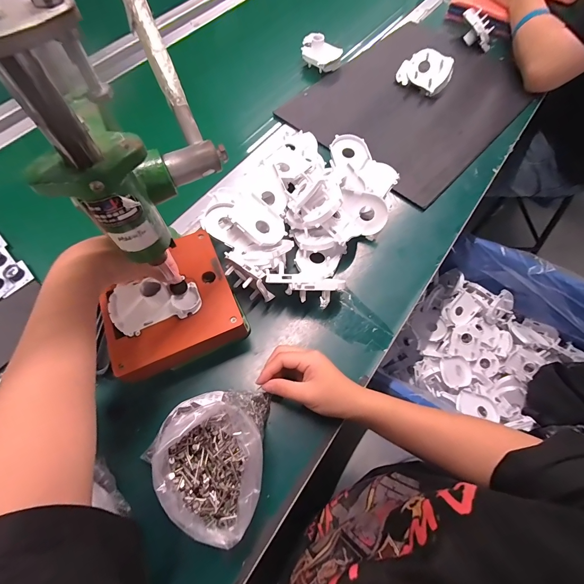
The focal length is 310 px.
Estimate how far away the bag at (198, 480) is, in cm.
30.8
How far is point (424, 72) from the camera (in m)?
0.622
